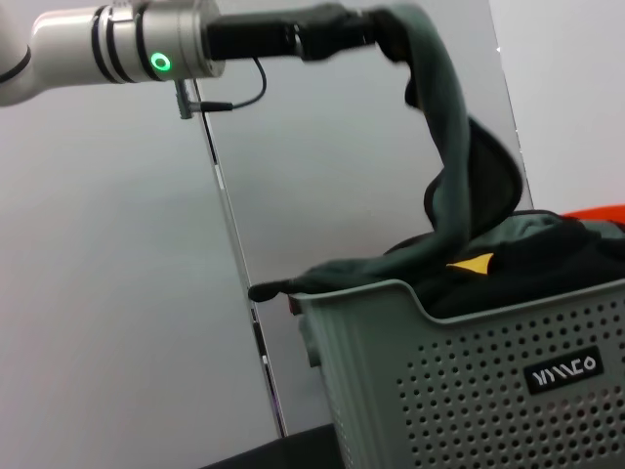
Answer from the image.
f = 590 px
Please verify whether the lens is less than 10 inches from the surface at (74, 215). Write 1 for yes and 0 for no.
0
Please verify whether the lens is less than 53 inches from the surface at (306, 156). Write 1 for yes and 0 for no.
1
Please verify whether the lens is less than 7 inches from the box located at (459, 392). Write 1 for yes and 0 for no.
0
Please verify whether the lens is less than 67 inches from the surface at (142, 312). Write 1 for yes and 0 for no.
1
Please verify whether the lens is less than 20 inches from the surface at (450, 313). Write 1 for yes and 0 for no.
1
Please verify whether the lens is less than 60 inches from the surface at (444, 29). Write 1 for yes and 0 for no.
1
